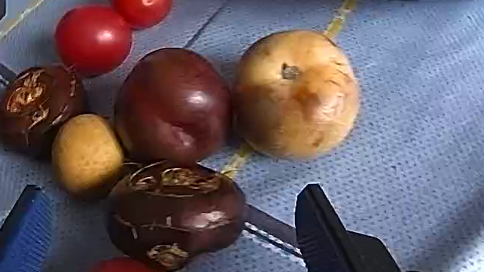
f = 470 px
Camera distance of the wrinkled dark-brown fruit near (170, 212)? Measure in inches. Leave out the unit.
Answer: 4.7
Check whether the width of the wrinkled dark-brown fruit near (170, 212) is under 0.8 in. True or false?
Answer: False
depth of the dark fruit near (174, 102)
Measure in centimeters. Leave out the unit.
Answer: 14.3
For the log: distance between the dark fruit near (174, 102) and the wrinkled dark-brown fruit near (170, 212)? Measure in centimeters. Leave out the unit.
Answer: 3.7
